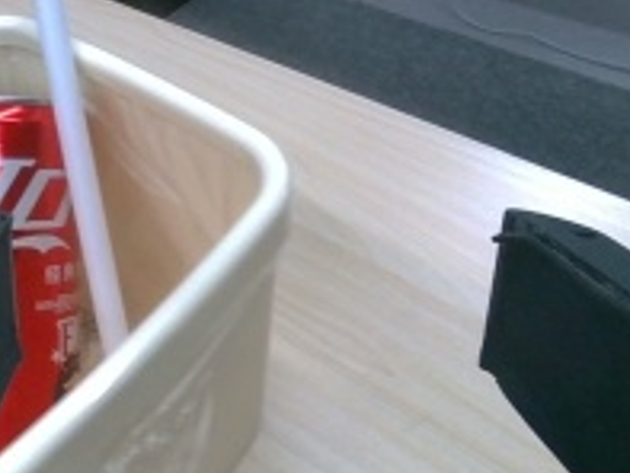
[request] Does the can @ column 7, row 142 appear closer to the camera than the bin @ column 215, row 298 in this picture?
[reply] No
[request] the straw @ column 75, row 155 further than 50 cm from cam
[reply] No
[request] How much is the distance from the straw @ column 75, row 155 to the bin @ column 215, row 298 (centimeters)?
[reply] They're about 9 cm apart.
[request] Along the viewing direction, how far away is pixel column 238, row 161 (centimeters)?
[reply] Approximately 22 cm.
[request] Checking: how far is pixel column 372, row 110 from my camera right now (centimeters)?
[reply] I'd estimate 46 cm.
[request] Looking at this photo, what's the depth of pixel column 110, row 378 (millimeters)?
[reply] Roughly 160 mm.
